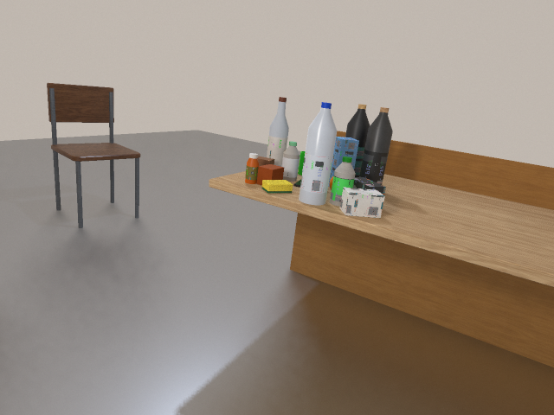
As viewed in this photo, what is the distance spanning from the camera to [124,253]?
2.187 m

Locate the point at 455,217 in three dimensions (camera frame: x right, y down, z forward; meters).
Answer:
(0.586, 0.033, 1.268)

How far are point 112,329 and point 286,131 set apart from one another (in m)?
1.051

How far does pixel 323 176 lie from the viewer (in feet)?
3.911

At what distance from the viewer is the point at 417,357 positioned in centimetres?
160.4

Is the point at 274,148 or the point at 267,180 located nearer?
the point at 267,180

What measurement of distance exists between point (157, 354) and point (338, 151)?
100.7 centimetres

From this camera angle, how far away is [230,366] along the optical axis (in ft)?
4.692

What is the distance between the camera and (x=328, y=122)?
3.781ft

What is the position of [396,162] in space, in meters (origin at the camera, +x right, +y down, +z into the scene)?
(0.555, -0.212, 1.804)

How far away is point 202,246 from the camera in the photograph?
2396mm

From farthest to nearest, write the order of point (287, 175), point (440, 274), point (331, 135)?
point (440, 274), point (287, 175), point (331, 135)

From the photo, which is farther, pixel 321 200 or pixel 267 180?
pixel 267 180

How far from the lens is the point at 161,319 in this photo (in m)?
1.650

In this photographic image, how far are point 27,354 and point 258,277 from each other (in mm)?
1078

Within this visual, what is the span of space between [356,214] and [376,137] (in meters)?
0.376

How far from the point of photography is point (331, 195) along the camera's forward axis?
124.5cm

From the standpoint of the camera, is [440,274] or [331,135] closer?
[331,135]

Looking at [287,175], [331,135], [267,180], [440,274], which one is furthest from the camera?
[440,274]

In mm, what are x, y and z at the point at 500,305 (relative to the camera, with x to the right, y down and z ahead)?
(985, 432, 1702)

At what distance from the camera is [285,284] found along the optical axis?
2.068m

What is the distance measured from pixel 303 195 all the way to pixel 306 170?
3.20 inches

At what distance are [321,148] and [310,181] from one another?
107 mm
